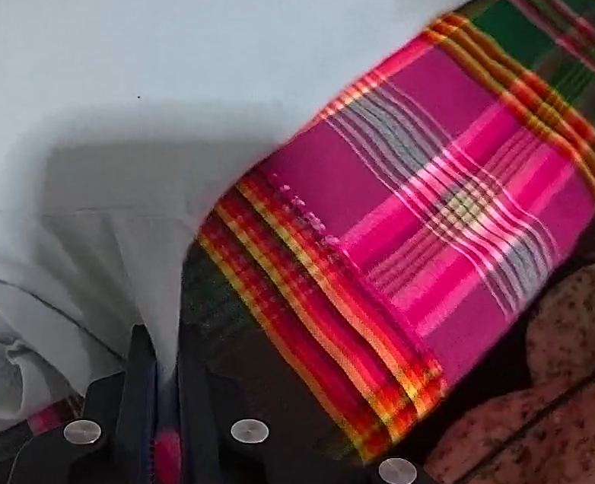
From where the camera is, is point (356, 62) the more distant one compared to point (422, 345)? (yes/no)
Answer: Yes.
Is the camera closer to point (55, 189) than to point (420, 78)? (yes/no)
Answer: Yes.
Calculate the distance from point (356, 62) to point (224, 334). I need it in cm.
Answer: Approximately 11.5 centimeters.
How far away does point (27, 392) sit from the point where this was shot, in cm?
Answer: 11.5 centimeters from the camera.
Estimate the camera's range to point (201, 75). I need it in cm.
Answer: The depth is 17.0 centimeters.
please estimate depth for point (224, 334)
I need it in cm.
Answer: Maybe 13.2 centimeters.
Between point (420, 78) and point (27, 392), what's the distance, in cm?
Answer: Straight line: 17.6 centimeters.
